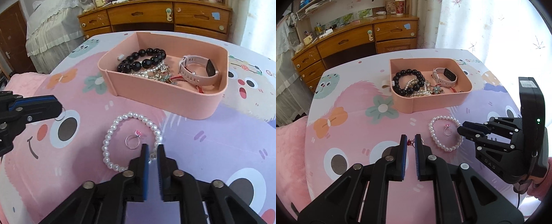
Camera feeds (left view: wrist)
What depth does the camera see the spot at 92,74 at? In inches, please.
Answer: About 9.7in.
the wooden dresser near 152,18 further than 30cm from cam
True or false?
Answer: True.
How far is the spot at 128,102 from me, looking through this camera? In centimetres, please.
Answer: About 18.1cm.
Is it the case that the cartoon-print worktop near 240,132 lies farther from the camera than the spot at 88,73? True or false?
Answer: False.
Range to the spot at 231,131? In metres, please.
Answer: About 0.124m.
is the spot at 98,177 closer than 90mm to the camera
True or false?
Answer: False.
